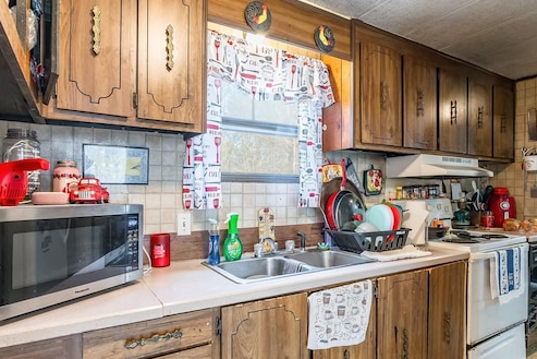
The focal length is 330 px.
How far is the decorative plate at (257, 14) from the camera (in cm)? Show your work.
Opposite edges: (257, 0), (257, 33)
True size ~ 16.5 cm
Size in pixels = 33 - 0 = 33 px
Depth = focal length * true size / size in pixels = 330 * 16.5 / 33 = 165.0 cm
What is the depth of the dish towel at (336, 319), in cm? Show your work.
Opposite edges: (341, 285), (340, 347)
True size ~ 27.7 cm
Size in pixels = sqrt((341 - 340)**2 + (347 - 285)**2) = 62 px
Depth = focal length * true size / size in pixels = 330 * 27.7 / 62 = 147.4 cm
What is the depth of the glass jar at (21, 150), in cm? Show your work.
Opposite edges: (28, 129), (27, 200)
True size ~ 28.1 cm
Size in pixels = sqrt((28 - 27)**2 + (200 - 129)**2) = 71 px
Depth = focal length * true size / size in pixels = 330 * 28.1 / 71 = 130.6 cm
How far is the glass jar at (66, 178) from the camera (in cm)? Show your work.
Opposite edges: (66, 160), (66, 192)
True size ~ 13.2 cm
Size in pixels = 192 - 160 = 32 px
Depth = focal length * true size / size in pixels = 330 * 13.2 / 32 = 136.1 cm
